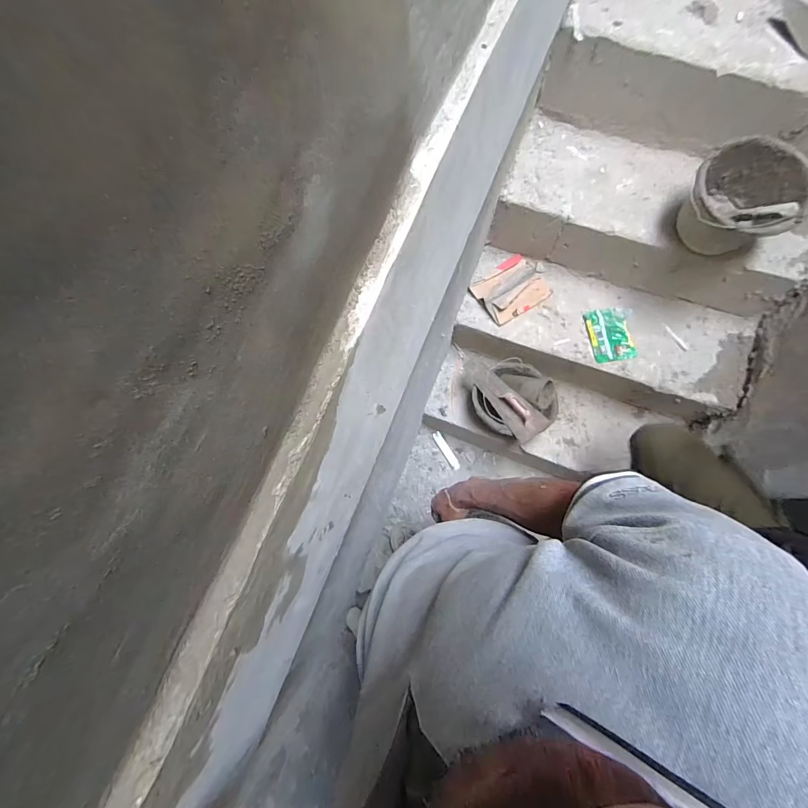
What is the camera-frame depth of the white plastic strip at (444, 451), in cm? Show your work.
Opposite edges: (433, 432), (458, 470)
Actual size across the view ≈ 17.3 cm
Size in the image = sqrt((458 - 433)^2 + (470 - 432)^2) = 45 px
Focal length ≈ 380 px
Depth = focal length * actual size / size in the image = 380 * 17.3 / 45 = 146.1 cm
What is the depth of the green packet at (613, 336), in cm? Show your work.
Opposite edges: (601, 309), (617, 361)
Actual size across the view ≈ 16.0 cm
Size in the image = sqrt((617 - 601)^2 + (361 - 309)^2) = 54 px
Depth = focal length * actual size / size in the image = 380 * 16.0 / 54 = 112.6 cm
